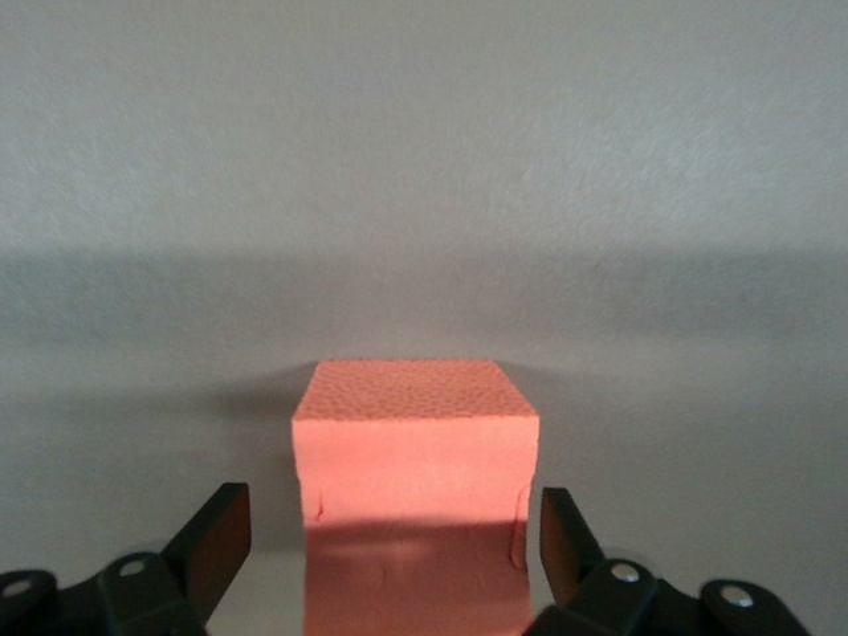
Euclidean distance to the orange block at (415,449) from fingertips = 0.058 metres
